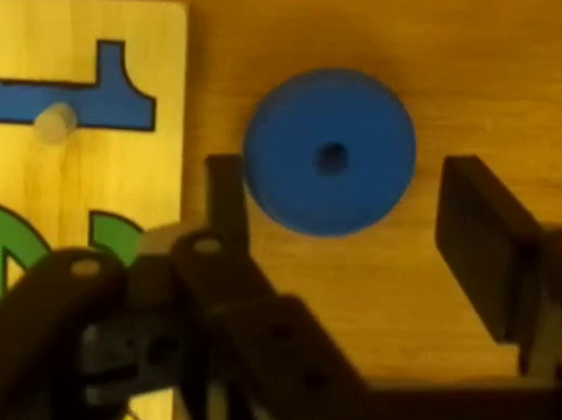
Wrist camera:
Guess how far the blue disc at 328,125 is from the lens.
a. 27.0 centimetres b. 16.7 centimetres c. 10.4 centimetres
b. 16.7 centimetres
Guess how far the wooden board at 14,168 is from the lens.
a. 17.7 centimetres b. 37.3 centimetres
a. 17.7 centimetres
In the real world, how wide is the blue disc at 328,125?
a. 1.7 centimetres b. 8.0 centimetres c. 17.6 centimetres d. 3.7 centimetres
d. 3.7 centimetres
